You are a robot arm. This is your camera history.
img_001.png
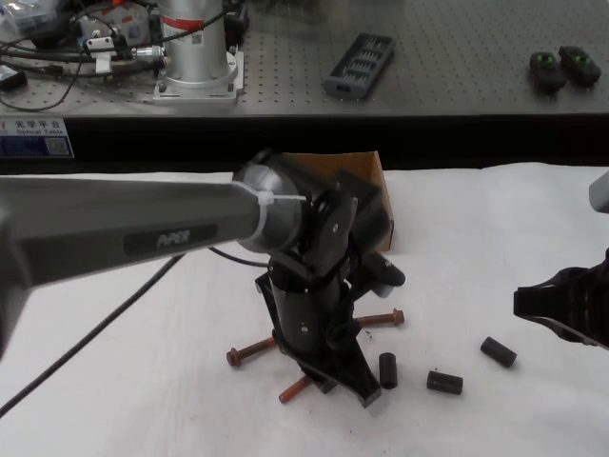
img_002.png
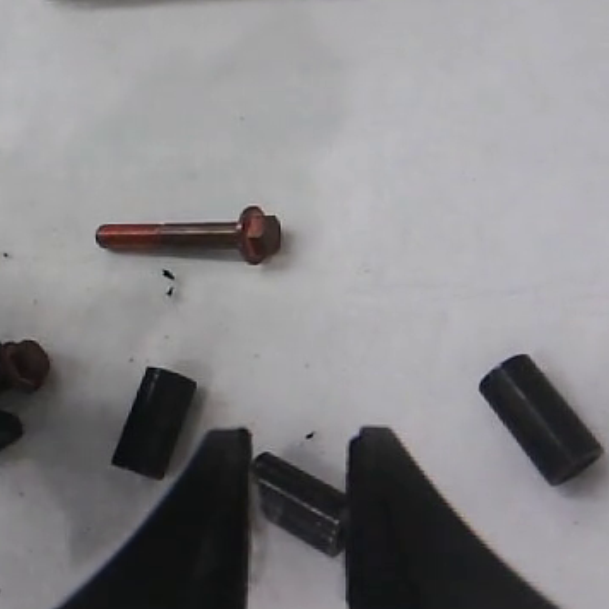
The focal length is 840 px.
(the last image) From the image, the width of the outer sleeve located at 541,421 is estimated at 17 mm.
